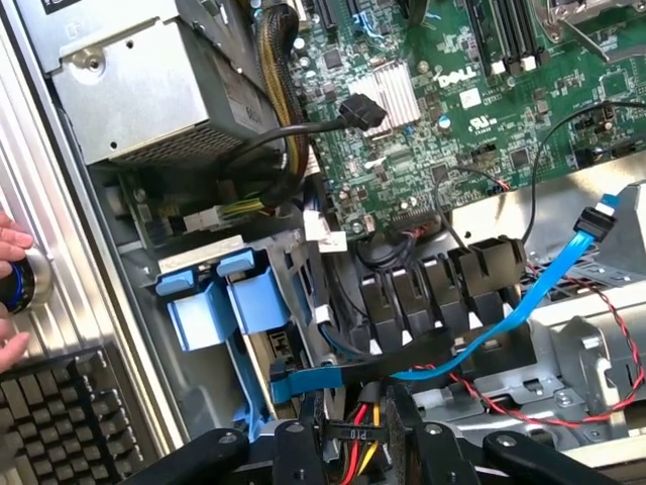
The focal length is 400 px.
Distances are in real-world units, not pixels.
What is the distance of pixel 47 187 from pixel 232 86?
254 mm

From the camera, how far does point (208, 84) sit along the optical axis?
0.183m

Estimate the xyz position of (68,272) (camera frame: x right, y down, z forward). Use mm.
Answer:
(-243, 24, 376)

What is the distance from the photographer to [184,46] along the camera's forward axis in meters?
0.167

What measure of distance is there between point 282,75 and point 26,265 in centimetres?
30.0

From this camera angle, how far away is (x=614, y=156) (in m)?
0.285

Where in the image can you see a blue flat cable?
(525,303)

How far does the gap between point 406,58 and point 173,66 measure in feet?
0.622

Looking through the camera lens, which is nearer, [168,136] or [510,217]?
[168,136]

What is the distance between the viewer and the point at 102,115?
0.175 metres

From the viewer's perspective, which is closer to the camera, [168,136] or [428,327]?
[168,136]

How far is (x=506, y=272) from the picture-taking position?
0.235 meters

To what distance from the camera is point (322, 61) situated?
0.301 m

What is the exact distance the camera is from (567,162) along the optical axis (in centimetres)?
29.2

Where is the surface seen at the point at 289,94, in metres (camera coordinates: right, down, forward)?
(-0.019, -0.089, 0.230)

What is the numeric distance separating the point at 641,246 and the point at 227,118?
23.6cm

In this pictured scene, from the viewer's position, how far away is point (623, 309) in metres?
0.223

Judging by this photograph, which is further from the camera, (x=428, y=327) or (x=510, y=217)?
(x=510, y=217)
